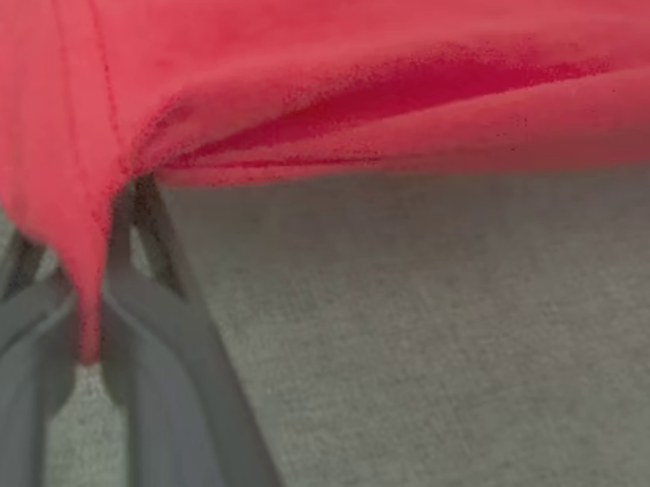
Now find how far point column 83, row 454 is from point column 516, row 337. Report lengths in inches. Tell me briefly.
Just about 4 inches.
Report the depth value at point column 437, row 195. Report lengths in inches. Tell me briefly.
Roughly 7 inches.
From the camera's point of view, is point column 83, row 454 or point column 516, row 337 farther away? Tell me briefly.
Point column 516, row 337.
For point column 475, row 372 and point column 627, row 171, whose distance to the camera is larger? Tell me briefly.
Point column 627, row 171 is the farther one.
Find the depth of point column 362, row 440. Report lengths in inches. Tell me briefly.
It's roughly 6 inches from the lens.
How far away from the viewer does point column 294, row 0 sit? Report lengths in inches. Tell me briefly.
Around 7 inches.
